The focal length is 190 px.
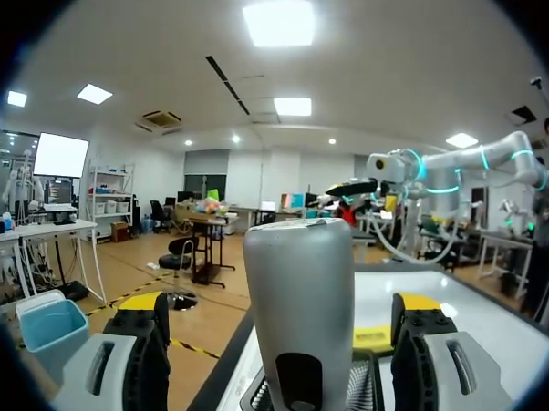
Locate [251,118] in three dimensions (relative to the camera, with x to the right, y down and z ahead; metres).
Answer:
(-0.474, -1.728, 3.564)

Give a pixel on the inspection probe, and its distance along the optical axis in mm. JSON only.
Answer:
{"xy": [296, 307], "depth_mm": 64}

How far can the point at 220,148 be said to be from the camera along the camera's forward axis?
5235mm

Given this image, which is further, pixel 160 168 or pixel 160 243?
pixel 160 168

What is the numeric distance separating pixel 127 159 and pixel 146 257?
2.728 meters

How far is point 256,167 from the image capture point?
16.739 feet

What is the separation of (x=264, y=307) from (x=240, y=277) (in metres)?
2.508

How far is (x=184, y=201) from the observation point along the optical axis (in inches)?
194.50

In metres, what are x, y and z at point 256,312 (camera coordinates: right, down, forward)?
(-0.008, 0.045, 0.072)

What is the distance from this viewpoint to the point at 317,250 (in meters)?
0.067

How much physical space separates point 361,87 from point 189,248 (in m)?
2.822

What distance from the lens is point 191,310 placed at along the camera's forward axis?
1.440 metres

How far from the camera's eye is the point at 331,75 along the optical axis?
198.7cm

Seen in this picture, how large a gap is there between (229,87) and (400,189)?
2844 mm

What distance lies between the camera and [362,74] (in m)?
1.821

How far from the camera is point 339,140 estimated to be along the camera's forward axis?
4258 millimetres

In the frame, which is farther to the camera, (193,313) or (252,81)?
(252,81)

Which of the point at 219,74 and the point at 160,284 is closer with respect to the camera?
the point at 160,284
